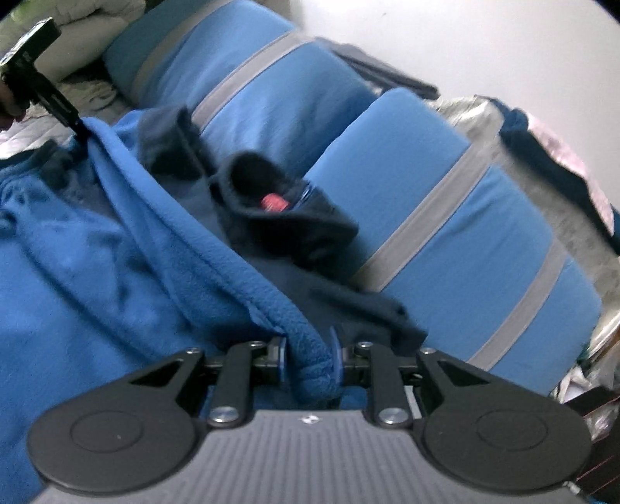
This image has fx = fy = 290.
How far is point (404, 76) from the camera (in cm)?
46.7
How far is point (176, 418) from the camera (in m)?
0.052
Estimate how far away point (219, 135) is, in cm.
41.4
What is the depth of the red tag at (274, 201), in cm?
39.4
